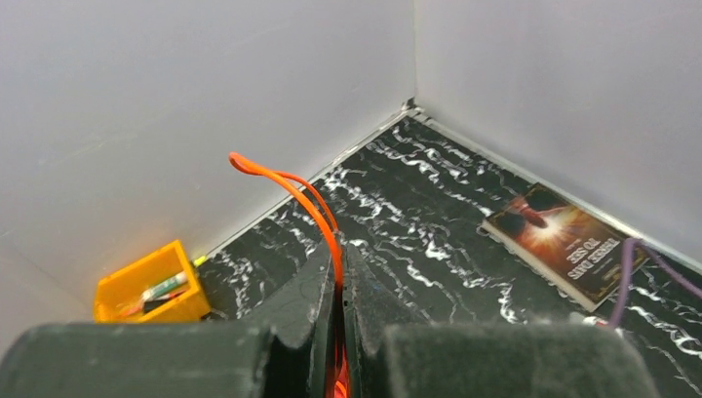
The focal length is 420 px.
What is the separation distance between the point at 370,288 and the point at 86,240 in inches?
26.62

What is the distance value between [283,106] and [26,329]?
0.54m

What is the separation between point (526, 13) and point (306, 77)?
0.38 meters

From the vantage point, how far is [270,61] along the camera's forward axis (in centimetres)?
69.3

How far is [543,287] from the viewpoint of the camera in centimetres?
64.8

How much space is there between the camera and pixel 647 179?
0.65 meters

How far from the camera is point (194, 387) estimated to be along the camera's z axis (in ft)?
0.10

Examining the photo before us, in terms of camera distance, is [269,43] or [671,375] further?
[269,43]

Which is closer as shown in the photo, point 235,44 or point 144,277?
point 235,44

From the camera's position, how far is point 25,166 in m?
0.53

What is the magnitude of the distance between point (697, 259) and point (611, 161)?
195 mm

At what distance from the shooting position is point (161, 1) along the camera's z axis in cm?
54.3

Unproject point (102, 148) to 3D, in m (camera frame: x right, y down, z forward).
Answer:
(-0.349, -0.071, 0.583)

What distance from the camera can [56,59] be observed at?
1.631ft

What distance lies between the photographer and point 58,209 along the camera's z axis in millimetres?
583

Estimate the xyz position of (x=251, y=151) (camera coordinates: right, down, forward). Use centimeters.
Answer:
(-18.0, -8.5, 75.8)

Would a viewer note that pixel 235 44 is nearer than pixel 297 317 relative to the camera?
No

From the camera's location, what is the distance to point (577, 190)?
77.1 cm

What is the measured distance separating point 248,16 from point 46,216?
40.7 centimetres

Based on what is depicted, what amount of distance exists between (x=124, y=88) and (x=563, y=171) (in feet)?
2.41

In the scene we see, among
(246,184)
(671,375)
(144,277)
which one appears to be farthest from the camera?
(246,184)

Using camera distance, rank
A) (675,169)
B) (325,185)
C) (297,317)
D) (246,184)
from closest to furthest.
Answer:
(297,317) → (675,169) → (246,184) → (325,185)

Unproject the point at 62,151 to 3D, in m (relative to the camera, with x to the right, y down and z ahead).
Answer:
(-0.384, -0.063, 0.551)
